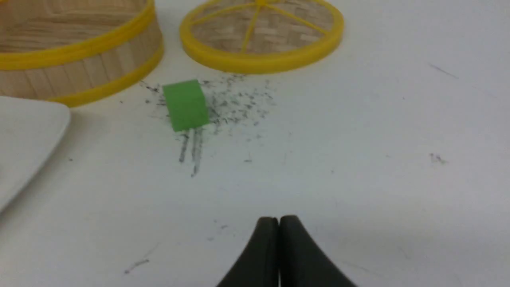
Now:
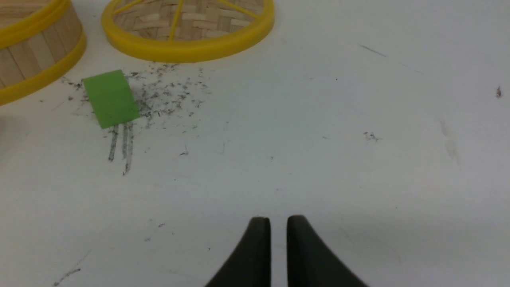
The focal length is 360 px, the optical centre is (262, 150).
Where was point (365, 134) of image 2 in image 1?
[430, 155]
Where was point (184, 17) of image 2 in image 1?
[256, 31]
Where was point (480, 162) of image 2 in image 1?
out of view
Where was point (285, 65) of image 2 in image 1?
[352, 81]
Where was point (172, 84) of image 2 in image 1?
[240, 94]
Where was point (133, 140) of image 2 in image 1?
[201, 144]
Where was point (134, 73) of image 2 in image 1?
[205, 81]
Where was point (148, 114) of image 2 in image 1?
[216, 120]
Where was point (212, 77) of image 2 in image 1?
[279, 89]
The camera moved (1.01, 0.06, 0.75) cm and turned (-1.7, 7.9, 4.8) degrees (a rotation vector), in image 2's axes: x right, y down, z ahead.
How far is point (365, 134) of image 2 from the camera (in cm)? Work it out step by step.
Same point in image 1: (430, 155)
Lens distortion: small
With the camera's turn undone = (430, 155) rotated by (1.7, -7.9, -4.8) degrees = (372, 133)
Shift in x = 372 - 365 = 7 px, too small to triangulate
Estimated depth ≈ 31.6 cm
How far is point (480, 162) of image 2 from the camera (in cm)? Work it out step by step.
Same point in image 1: out of view, so can't triangulate
Estimated depth ≈ 28.9 cm
